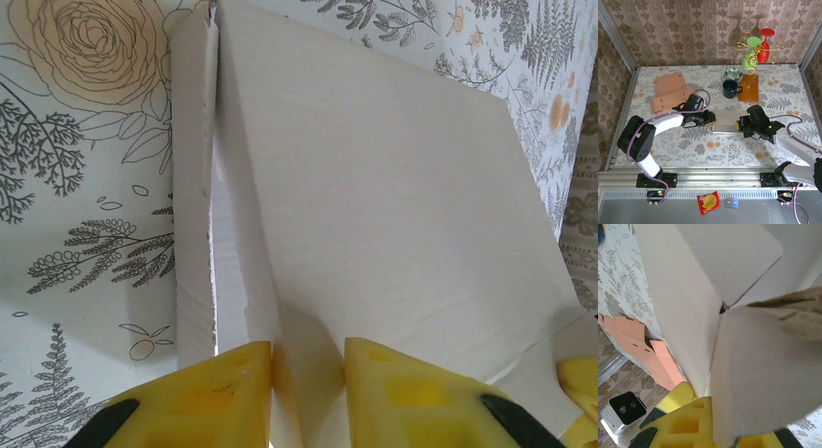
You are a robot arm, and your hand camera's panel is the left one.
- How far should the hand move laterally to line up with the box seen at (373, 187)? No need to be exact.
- right: 2 centimeters
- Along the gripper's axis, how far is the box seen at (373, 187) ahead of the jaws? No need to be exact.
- 5 centimeters
